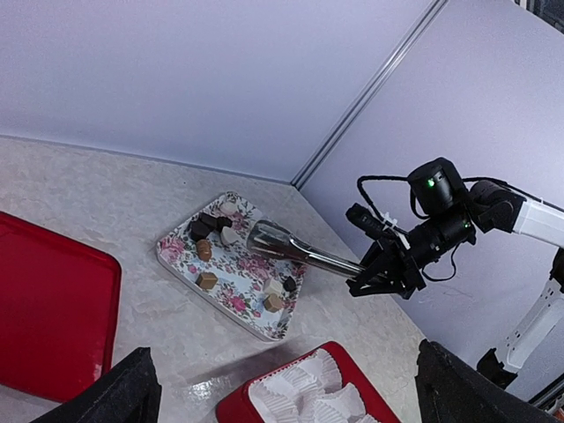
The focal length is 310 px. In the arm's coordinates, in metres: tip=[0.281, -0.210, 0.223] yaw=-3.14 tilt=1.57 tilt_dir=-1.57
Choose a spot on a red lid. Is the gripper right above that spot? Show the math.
Red lid: pixel (59, 284)
Where the gripper would land: below the image
Error right in the image ~ -0.142 m
Error up in the image ~ 0.142 m
Image right, in the arm's axes = (cos(yaw), sin(yaw)) = (cos(-3.14), sin(-3.14)) = (-1.000, -0.002)
Image up, in the arm's axes = (-sin(yaw), cos(yaw)) = (0.002, -1.000)
Move = error right * image right + error up * image up = -0.142 * (-1.000, -0.002) + 0.142 * (0.002, -1.000) = (0.142, -0.142) m
Goal = tip + move = (0.281, -0.210) + (0.142, -0.142) = (0.423, -0.352) m
Distance to move = sqrt(0.142**2 + (-0.142)**2) = 0.201 m
Lined up (within 0.02 m)? 0.201 >= 0.02, so no
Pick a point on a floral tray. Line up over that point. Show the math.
Floral tray: pixel (241, 270)
Where the gripper would land: below the image
Error right in the image ~ 0.061 m
Error up in the image ~ 0.328 m
Image right, in the arm's axes = (cos(yaw), sin(yaw)) = (cos(-3.14), sin(-3.14)) = (-1.000, -0.002)
Image up, in the arm's axes = (-sin(yaw), cos(yaw)) = (0.002, -1.000)
Move = error right * image right + error up * image up = 0.061 * (-1.000, -0.002) + 0.328 * (0.002, -1.000) = (-0.060, -0.328) m
Goal = tip + move = (0.281, -0.210) + (-0.060, -0.328) = (0.221, -0.538) m
Distance to move = sqrt((-0.060)**2 + (-0.328)**2) = 0.333 m
Already lined up (within 0.02 m)? 0.333 >= 0.02, so no
